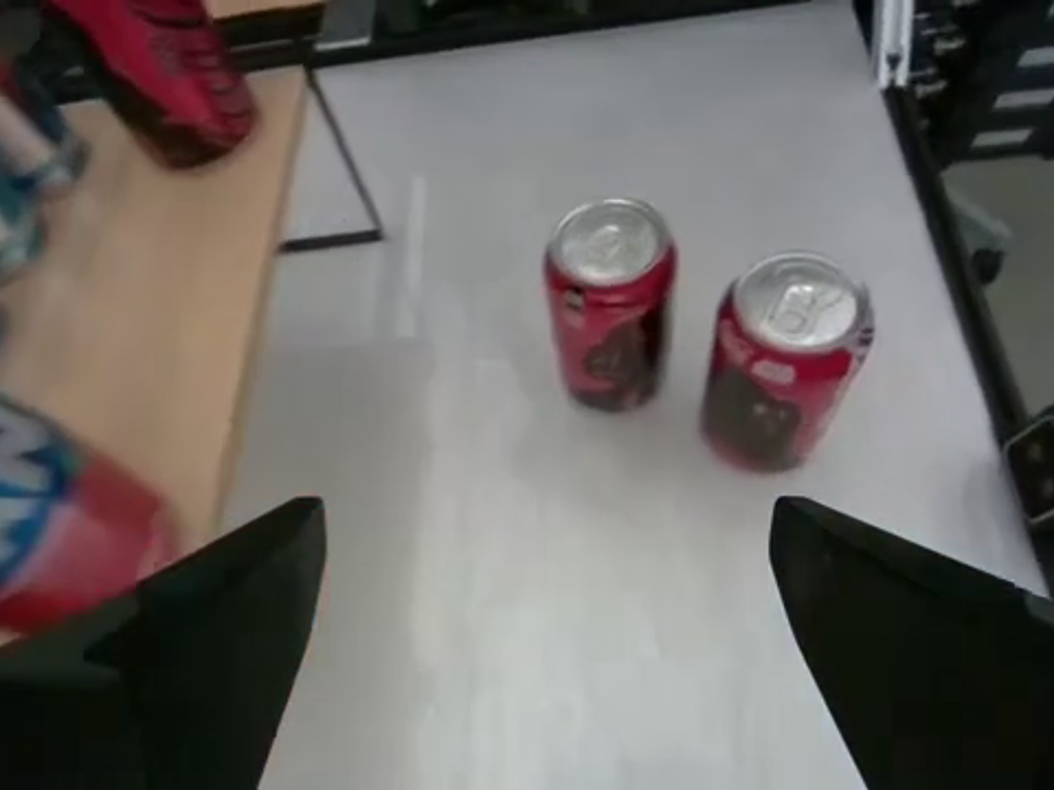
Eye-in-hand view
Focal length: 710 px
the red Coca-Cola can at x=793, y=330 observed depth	29.4 cm
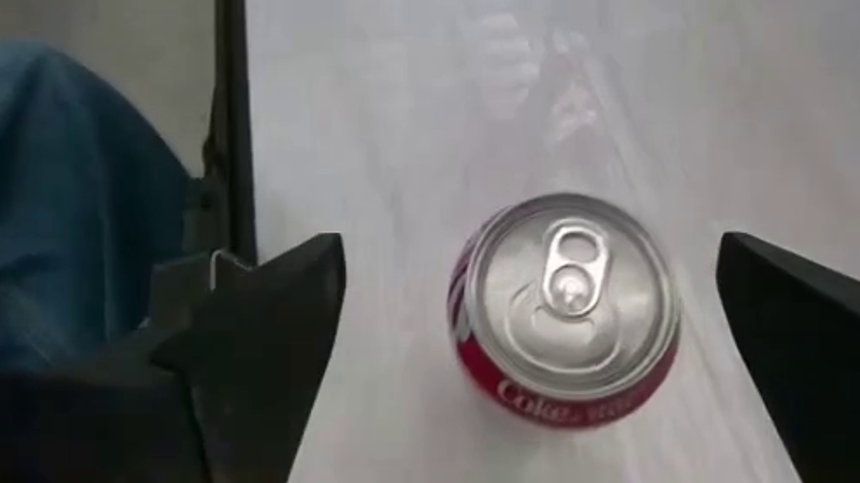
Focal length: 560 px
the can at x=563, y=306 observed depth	14.8 cm
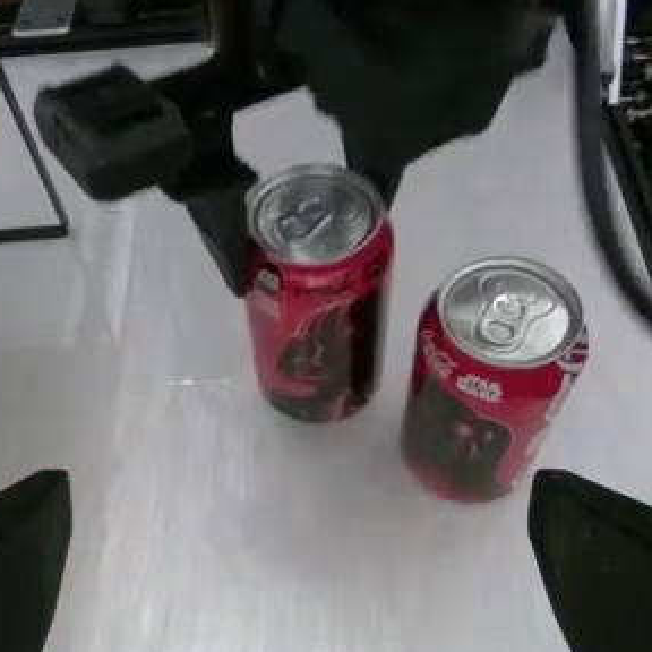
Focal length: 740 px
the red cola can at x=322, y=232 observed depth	28.4 cm
